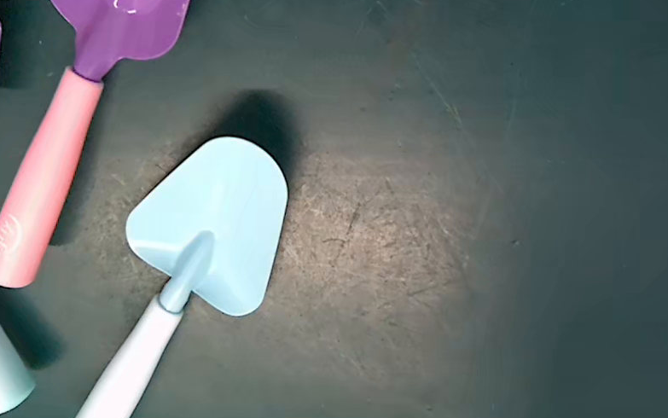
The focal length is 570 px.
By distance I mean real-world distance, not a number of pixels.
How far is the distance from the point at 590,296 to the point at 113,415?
23.8 cm

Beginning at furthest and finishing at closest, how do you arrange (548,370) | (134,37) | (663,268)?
(548,370), (663,268), (134,37)

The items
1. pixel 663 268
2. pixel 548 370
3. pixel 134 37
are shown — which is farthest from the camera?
pixel 548 370

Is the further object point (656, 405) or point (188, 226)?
point (656, 405)

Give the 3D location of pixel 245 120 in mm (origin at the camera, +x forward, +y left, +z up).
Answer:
(254, 41, 37)

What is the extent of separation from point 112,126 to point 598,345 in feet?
0.800

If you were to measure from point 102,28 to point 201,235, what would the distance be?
95 millimetres

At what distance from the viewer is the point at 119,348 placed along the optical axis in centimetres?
30.3

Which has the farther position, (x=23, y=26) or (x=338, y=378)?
(x=338, y=378)

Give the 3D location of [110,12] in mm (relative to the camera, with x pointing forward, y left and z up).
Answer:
(235, 95, 77)

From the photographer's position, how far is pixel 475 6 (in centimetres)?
23.0

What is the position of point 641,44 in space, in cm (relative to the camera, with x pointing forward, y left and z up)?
(23.1, -11.6, 5.9)

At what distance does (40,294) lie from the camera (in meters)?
0.296

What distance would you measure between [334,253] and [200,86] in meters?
0.095

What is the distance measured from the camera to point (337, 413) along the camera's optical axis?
305 millimetres

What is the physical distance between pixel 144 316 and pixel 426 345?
14.0 centimetres

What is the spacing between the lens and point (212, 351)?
0.980ft

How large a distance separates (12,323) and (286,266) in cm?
16.1

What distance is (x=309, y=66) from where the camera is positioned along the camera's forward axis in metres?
0.243

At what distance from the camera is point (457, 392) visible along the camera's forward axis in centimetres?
29.3

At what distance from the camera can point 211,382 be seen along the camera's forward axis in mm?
306

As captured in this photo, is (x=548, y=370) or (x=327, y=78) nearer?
(x=327, y=78)

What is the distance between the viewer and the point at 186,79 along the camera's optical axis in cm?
24.9
